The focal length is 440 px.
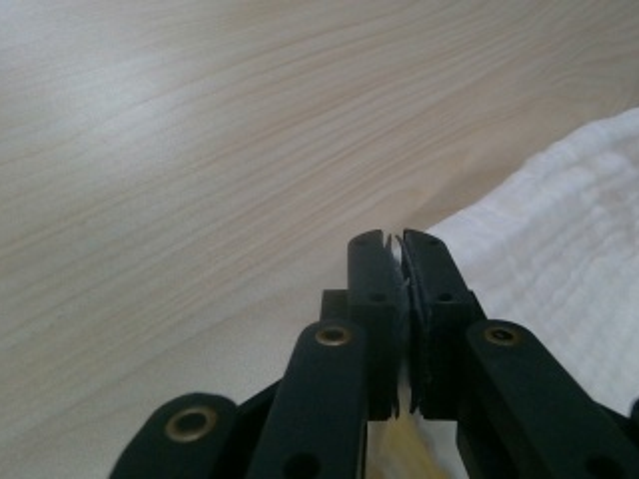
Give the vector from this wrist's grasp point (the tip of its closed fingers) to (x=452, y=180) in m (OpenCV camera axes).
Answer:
(0.042, -0.034, 0.079)

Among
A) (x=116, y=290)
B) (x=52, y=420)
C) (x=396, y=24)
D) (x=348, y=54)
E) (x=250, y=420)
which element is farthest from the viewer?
(x=396, y=24)

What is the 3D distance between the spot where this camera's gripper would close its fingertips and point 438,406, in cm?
4.1

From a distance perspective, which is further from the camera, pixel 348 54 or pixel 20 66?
pixel 348 54

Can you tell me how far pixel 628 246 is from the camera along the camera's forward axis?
18.3 centimetres

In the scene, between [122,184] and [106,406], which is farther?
[122,184]

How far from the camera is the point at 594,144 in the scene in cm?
20.4

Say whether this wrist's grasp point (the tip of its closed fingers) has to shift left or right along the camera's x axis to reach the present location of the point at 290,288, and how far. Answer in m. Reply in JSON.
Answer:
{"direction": "left", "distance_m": 0.028}

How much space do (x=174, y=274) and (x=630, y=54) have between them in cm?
33.8

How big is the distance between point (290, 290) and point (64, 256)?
7.4 centimetres

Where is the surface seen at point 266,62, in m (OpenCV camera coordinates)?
(-0.027, -0.091, 0.225)

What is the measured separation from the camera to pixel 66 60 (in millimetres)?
207

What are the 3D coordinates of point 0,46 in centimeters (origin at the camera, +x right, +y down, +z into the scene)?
(-14.4, -8.7, 20.7)

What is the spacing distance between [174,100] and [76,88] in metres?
0.041

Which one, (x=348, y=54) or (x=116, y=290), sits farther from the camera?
(x=348, y=54)

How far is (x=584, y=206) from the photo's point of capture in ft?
0.617

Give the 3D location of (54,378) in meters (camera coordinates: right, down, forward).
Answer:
(-0.073, 0.038, 0.125)

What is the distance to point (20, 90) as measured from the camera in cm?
19.1

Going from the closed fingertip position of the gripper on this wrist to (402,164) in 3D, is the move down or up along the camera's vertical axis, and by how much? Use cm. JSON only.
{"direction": "up", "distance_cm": 4.1}

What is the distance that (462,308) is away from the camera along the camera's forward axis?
0.247 feet

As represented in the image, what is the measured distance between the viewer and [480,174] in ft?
0.642

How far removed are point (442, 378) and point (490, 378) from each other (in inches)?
0.69

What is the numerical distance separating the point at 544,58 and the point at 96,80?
25.9 centimetres

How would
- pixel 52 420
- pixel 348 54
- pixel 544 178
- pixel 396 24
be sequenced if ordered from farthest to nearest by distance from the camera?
pixel 396 24 → pixel 348 54 → pixel 544 178 → pixel 52 420

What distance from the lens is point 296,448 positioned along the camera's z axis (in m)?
0.051

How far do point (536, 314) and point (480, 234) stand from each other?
0.037m

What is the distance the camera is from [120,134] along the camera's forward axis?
18.3 centimetres
